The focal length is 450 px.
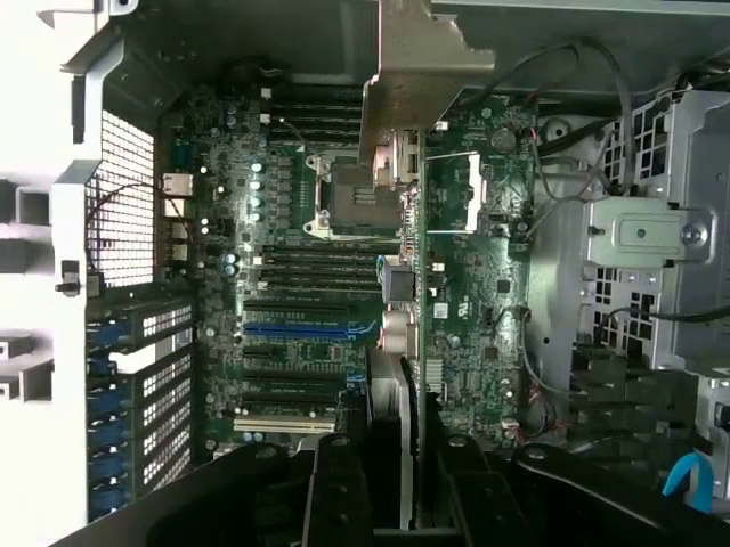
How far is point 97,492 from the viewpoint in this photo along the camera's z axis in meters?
0.272

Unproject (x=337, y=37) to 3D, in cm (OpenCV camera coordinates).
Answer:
(-1.8, -16.1, 29.7)

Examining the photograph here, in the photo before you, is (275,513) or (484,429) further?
(484,429)

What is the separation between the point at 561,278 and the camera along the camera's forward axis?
40.2 centimetres

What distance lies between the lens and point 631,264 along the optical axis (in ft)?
1.009

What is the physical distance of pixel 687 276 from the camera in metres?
0.308

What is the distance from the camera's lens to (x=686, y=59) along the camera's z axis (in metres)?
0.303

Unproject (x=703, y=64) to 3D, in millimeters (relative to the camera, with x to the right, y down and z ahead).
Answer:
(234, -148, 307)

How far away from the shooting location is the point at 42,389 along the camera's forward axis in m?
0.376

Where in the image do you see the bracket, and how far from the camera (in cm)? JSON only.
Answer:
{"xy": [421, 57], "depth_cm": 9.3}

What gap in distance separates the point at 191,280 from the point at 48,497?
0.813ft

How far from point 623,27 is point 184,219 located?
32.8 cm

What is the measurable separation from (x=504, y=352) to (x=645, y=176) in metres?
0.175

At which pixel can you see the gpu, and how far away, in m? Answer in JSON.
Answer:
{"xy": [473, 285], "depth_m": 0.386}

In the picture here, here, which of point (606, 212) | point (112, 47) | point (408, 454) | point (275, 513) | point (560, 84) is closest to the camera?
point (275, 513)

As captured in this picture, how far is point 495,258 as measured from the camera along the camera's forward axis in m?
0.385

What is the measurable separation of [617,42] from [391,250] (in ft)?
0.694

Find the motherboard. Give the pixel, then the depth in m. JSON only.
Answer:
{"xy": [285, 261], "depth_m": 0.382}

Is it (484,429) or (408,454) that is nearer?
(408,454)

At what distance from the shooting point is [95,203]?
0.268 m
